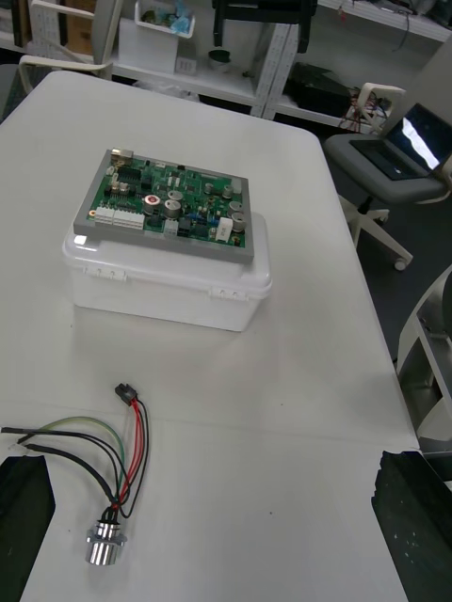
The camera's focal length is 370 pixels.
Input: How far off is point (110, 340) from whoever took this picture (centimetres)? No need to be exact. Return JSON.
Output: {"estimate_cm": 47}
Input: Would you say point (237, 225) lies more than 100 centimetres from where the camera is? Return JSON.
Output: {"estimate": false}
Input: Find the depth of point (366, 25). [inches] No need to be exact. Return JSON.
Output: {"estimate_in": 100}
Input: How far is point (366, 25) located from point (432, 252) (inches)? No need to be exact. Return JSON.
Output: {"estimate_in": 67}
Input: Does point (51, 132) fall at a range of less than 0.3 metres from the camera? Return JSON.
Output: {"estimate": false}
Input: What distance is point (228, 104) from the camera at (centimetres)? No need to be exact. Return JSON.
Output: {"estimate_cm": 274}
